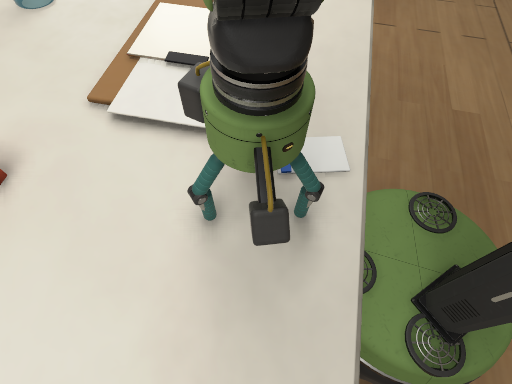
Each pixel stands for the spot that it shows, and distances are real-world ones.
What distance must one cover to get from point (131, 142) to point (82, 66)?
0.175 meters

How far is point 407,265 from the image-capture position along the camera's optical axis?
82.2 cm

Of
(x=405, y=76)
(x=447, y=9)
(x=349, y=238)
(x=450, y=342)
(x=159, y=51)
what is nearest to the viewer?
(x=349, y=238)

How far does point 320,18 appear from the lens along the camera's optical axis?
0.531m

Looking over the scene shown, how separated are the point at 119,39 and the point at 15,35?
164 mm

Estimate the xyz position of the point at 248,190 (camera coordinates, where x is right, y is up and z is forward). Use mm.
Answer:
(-8, 2, 344)

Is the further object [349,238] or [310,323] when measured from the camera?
[349,238]

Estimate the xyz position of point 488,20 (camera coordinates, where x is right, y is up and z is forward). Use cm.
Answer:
(144.5, 106.6, 190.9)

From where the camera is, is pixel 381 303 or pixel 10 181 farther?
pixel 381 303

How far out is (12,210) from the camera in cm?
32.4

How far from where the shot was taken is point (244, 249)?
30.7cm

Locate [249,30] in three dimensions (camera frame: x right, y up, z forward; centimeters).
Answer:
(-0.3, 8.6, 16.3)

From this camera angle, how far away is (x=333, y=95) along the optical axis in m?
0.429

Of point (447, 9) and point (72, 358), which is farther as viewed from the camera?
point (447, 9)

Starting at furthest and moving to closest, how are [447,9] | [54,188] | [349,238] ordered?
[447,9], [54,188], [349,238]

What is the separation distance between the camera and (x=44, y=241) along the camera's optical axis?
307 millimetres

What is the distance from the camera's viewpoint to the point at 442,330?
72.8 cm

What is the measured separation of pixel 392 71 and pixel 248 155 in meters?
1.697

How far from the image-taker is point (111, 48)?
47.4 cm

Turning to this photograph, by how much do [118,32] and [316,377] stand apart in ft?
1.801

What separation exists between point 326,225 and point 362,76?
256 millimetres

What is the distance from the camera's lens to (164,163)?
0.361 m

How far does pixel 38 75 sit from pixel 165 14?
21.0cm
